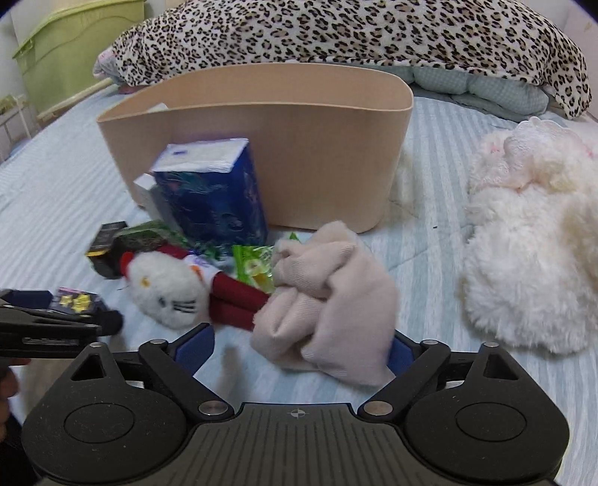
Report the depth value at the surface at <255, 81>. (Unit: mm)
Close to 312 mm.
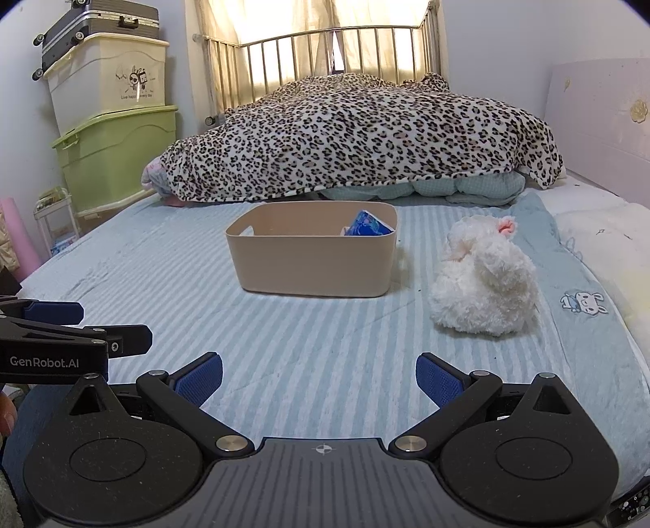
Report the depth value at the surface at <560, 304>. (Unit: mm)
Close to 417 mm.
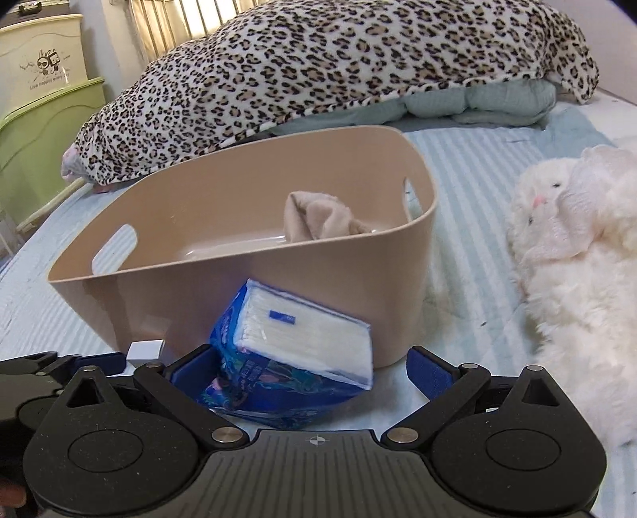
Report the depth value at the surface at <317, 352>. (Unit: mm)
Close to 113 mm.
